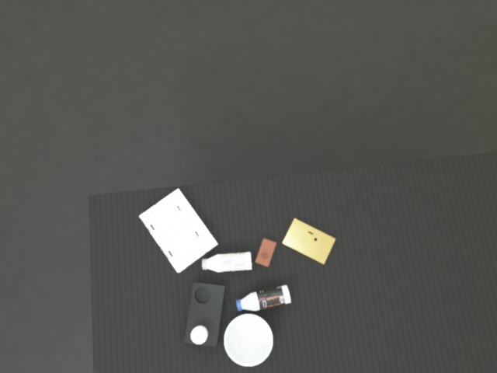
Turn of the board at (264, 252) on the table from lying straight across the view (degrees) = 70
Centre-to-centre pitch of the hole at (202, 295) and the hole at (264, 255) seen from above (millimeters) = 208
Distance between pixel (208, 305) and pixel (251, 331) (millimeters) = 143
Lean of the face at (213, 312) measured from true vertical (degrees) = 90
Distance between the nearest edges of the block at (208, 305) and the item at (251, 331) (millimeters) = 20
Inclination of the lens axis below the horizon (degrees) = 79
